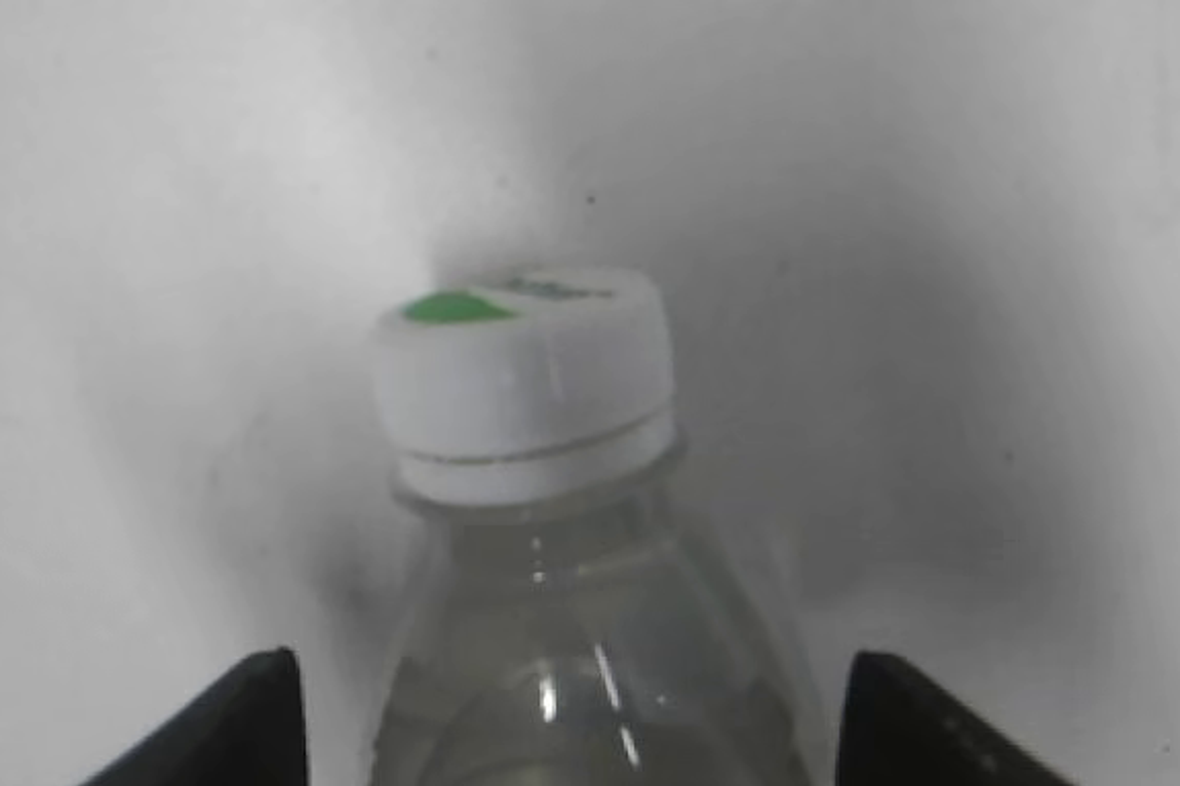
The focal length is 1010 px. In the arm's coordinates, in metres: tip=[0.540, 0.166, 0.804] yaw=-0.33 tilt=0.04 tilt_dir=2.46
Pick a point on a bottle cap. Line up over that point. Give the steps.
Bottle cap: at (526, 388)
Spot straight below the gripper: (564, 722)
Gap right in the image ~ -0.005 m
Gap up in the image ~ 0.039 m
Image right, in the arm's axes = (cos(yaw), sin(yaw)) = (cos(-0.33), sin(-0.33)) = (0.946, -0.324)
Image up, in the arm's axes = (-sin(yaw), cos(yaw)) = (0.324, 0.946)
Move = gap right * image right + gap up * image up = -0.005 * (0.946, -0.324) + 0.039 * (0.324, 0.946) = (0.008, 0.039) m
Goal = tip + move = (0.540, 0.166) + (0.008, 0.039) = (0.548, 0.205) m
Distance to move = sqrt(0.008**2 + 0.039**2) = 0.040 m
Lined up to begin with (within 0.02 m)? 0.040 >= 0.02, so no
